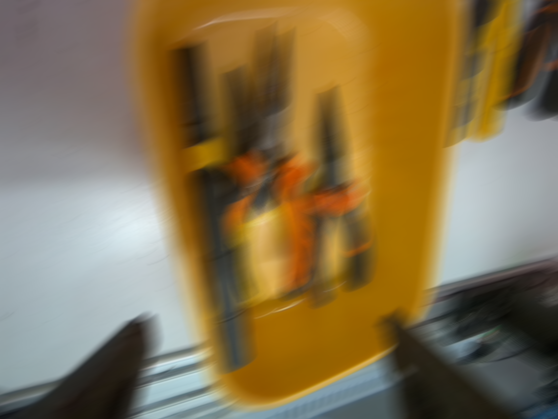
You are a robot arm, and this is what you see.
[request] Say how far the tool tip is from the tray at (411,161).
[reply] 14.7 cm
